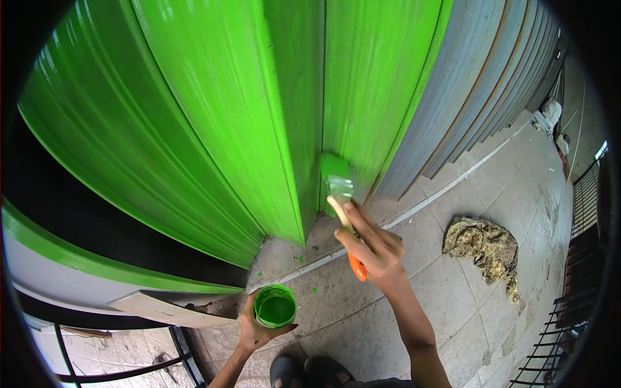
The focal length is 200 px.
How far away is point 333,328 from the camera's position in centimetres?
47.6

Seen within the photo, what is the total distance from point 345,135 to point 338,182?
7.0 cm

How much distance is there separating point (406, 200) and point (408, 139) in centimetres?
30.8

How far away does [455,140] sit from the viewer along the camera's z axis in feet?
1.367

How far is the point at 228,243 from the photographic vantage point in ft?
1.130

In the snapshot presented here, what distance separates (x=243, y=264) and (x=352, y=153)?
355 mm

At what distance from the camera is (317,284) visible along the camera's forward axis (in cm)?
53.4

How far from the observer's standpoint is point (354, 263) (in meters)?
0.225

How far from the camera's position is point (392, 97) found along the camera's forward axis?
19.0 centimetres

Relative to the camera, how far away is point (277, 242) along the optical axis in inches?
21.89

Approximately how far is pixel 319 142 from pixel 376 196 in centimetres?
36.9

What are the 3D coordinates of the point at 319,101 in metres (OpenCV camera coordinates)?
(0.015, -0.128, 0.234)

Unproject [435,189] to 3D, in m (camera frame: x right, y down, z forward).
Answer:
(0.463, -0.043, 0.618)

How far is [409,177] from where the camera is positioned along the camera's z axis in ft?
1.579

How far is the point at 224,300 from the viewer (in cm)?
51.0

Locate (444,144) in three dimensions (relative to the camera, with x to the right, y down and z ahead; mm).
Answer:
(379, -157, 444)
